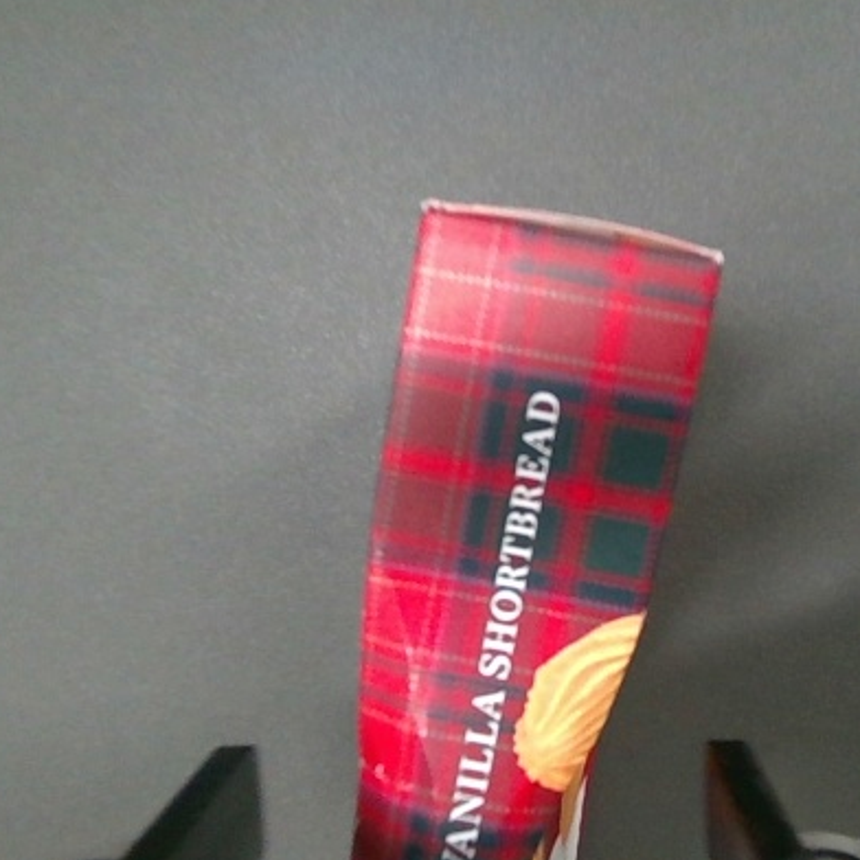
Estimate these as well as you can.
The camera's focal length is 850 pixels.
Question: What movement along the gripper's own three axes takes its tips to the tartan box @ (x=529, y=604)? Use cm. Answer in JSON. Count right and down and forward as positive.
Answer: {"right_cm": 1, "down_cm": -4, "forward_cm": -3}

